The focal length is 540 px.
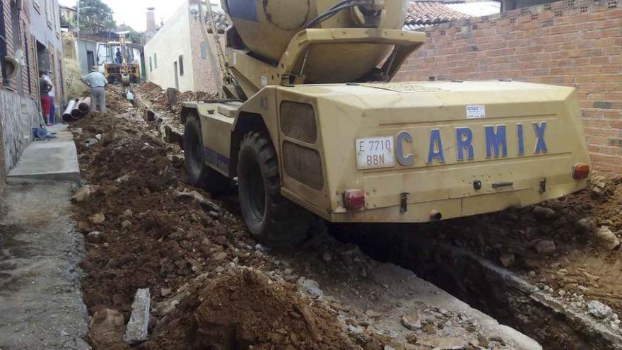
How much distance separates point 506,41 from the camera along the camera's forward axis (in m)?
6.94

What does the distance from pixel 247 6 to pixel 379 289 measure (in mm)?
2931

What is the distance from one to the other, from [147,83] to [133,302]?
35.6 meters

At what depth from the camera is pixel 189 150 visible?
7043 millimetres

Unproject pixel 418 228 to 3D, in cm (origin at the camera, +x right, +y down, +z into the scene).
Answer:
(101, 50, 509)

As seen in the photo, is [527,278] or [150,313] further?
[527,278]

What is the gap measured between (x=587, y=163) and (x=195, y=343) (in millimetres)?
3249

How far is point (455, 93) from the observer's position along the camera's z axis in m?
3.87

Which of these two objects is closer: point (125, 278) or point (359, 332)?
point (359, 332)

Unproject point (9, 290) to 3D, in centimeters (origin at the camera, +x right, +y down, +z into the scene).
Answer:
(-192, 73, 345)

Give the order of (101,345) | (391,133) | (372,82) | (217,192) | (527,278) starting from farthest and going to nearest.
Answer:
(217,192) → (372,82) → (527,278) → (391,133) → (101,345)

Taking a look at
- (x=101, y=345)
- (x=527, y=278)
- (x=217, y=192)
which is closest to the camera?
(x=101, y=345)

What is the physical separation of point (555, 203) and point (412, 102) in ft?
7.12

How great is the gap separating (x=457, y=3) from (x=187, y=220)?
13.7 meters

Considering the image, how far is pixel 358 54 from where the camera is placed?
16.1 ft

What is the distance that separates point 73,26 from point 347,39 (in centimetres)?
5203

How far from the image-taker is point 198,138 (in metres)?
6.60

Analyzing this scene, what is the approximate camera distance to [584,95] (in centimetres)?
584

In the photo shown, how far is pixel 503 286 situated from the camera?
4.29 m

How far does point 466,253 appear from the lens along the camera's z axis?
15.2ft

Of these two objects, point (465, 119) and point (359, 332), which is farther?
point (465, 119)

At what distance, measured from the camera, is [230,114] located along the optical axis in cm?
546

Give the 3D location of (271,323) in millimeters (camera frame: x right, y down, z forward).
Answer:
(-208, 771, 2812)
